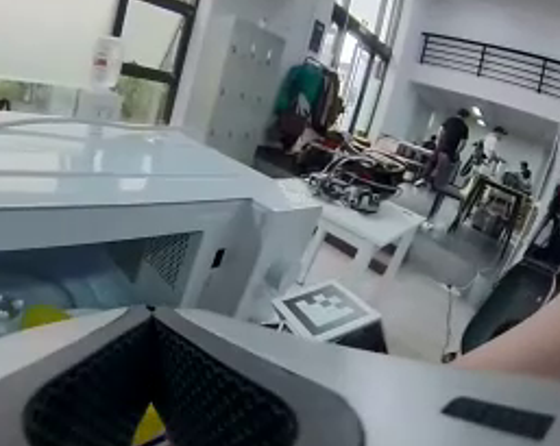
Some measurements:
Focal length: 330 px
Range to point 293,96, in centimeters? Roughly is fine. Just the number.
455

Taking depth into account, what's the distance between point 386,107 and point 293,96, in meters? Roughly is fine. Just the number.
3.13

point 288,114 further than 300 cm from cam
yes

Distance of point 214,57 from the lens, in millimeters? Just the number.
3119

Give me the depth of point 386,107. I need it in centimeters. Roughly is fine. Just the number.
686

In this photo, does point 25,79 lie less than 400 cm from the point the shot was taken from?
yes

